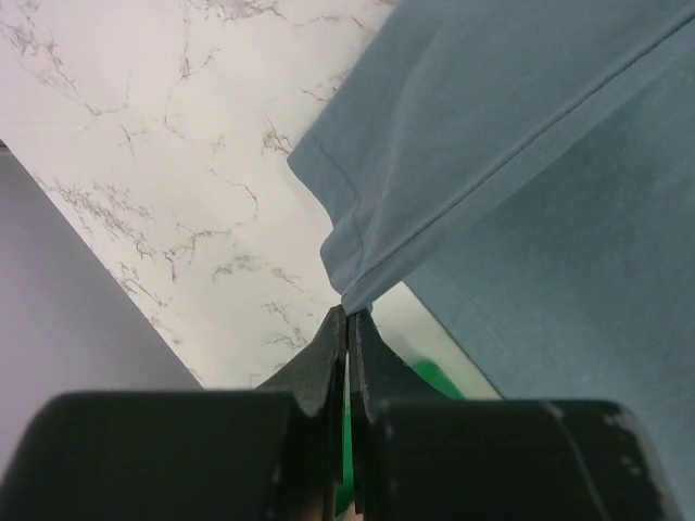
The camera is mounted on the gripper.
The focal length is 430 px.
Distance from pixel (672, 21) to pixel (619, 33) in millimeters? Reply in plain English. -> They're about 18 millimeters apart.
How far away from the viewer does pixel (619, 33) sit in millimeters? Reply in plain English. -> About 169 millimeters from the camera.
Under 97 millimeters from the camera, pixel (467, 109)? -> No.
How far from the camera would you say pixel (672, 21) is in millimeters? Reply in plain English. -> 165 millimeters.
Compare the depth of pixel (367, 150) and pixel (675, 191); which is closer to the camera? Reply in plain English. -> Pixel (675, 191) is nearer.
